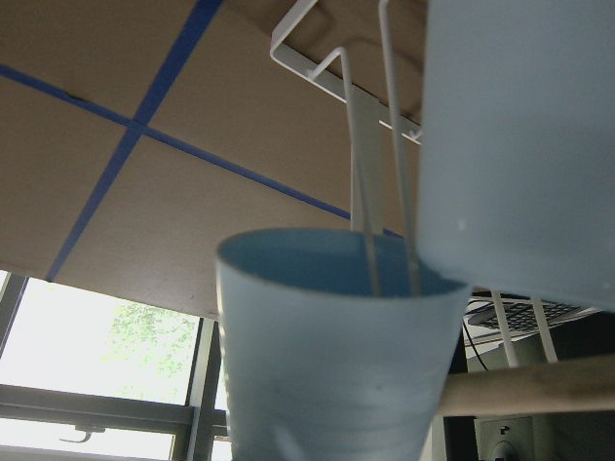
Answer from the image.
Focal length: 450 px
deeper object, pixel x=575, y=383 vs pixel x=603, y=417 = pixel x=603, y=417
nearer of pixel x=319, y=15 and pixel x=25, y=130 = pixel x=319, y=15
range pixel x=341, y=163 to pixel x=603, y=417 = 386 mm
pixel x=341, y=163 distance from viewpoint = 323 mm
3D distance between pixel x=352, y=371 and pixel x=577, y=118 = 67 mm
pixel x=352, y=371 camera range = 102 mm
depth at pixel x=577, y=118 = 74 mm
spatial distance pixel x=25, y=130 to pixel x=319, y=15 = 223 mm
